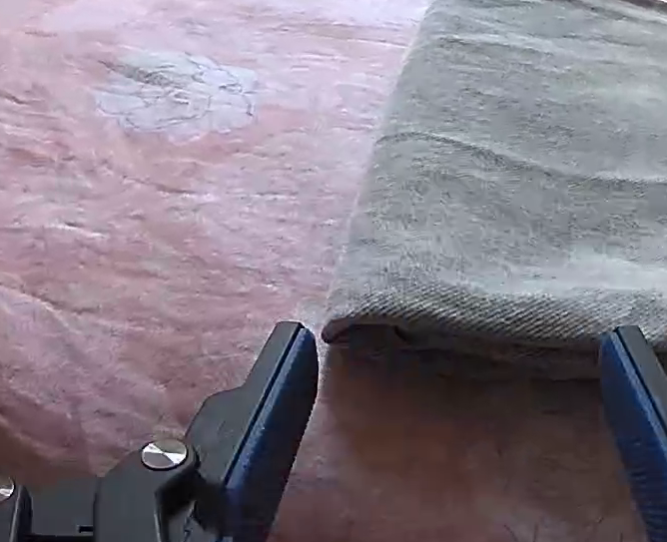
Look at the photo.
<question>Distance of the spot at pixel <604, 422> relative to the spot at pixel <228, 407>?
(A) 31mm
(B) 93mm
(C) 54mm</question>
<answer>B</answer>
<question>Order the spot at pixel <502, 408> and the spot at pixel <391, 52> by distance to the camera: which is closest?
(A) the spot at pixel <502, 408>
(B) the spot at pixel <391, 52></question>
<answer>A</answer>
<question>How far away does the spot at pixel <552, 201> sit from the point where this was shot?
(A) 299mm
(B) 88mm
(C) 551mm
(D) 162mm</question>
<answer>D</answer>
